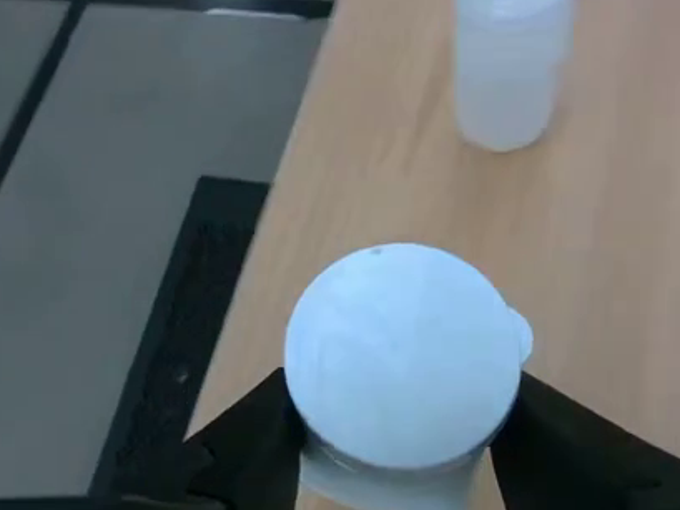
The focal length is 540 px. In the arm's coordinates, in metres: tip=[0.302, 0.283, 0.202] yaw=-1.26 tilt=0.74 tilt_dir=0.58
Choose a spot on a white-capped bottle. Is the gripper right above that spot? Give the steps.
White-capped bottle: at (403, 354)
Spot straight below the gripper: (389, 393)
Error right in the picture ~ 0.006 m
Error up in the picture ~ 0.000 m
Picture right, in the arm's axes = (cos(yaw), sin(yaw)) = (cos(-1.26), sin(-1.26)) = (0.306, -0.952)
Picture up, in the arm's axes = (-sin(yaw), cos(yaw)) = (0.952, 0.306)
Move = error right * picture right + error up * picture up = 0.006 * (0.306, -0.952) + 0.000 * (0.952, 0.306) = (0.002, -0.006) m
Goal = tip + move = (0.302, 0.283) + (0.002, -0.006) = (0.304, 0.277) m
Distance to move = sqrt(0.002**2 + (-0.006)**2) = 0.006 m
Lined up (within 0.02 m)? 0.006 < 0.02, so yes
